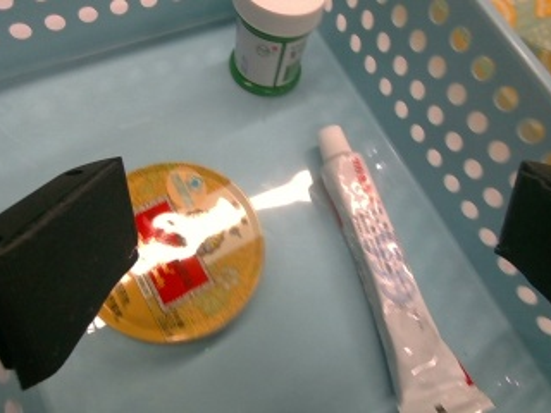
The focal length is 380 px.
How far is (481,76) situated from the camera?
0.142 meters

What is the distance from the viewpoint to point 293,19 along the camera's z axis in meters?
0.154

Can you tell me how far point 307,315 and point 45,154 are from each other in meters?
0.139

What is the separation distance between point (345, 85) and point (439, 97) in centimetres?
6.4

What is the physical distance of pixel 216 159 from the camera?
0.184 meters

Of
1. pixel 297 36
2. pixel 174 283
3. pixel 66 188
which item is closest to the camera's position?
pixel 66 188

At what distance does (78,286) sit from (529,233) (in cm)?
8.9

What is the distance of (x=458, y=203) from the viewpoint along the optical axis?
17.5 centimetres

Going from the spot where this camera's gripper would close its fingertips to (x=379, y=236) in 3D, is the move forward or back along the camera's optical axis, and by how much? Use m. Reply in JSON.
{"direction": "forward", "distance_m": 0.054}

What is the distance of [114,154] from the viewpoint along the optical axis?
17.8 centimetres

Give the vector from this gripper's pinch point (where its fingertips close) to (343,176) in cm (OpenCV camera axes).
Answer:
(2.1, -0.9, 6.2)

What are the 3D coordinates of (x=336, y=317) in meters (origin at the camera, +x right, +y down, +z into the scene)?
(0.027, 0.050, 0.166)

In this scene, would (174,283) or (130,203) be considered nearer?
(130,203)

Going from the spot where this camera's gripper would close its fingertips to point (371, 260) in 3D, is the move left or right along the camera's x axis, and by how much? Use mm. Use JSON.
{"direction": "right", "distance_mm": 31}

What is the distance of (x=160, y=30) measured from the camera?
0.676ft

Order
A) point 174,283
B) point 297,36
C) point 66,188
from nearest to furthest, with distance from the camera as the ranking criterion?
point 66,188 → point 174,283 → point 297,36

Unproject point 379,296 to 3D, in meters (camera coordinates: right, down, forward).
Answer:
(0.044, 0.038, 0.155)

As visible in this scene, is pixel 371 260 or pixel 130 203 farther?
pixel 371 260

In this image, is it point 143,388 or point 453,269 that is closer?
point 143,388

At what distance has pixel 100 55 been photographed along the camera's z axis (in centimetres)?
19.8

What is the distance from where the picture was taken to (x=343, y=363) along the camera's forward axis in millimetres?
159

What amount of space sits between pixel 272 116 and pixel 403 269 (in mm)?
102

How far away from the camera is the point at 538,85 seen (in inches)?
4.91

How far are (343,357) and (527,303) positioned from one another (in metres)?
0.086

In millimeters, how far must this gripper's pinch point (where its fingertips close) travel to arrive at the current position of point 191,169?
65

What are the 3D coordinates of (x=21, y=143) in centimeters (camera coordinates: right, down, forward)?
(-11.5, -2.9, 17.4)

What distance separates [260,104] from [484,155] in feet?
0.366
